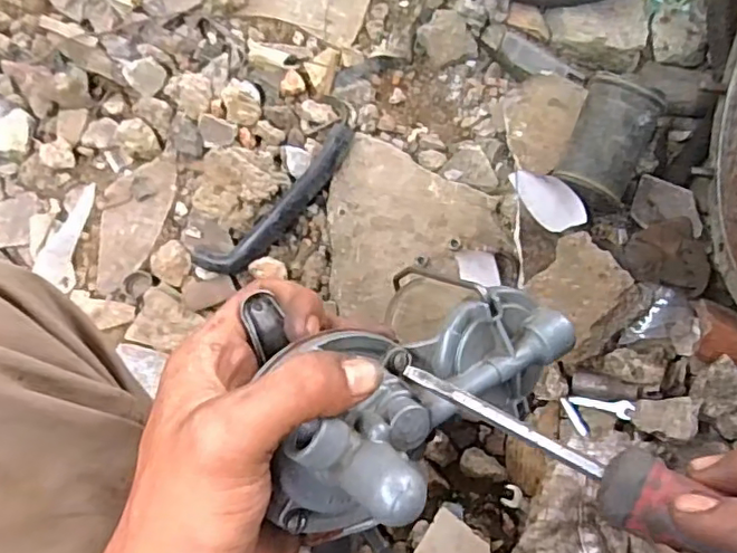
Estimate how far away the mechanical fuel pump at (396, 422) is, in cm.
24.1
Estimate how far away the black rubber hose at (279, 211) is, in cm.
66.1
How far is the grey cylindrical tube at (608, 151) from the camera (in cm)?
64.4
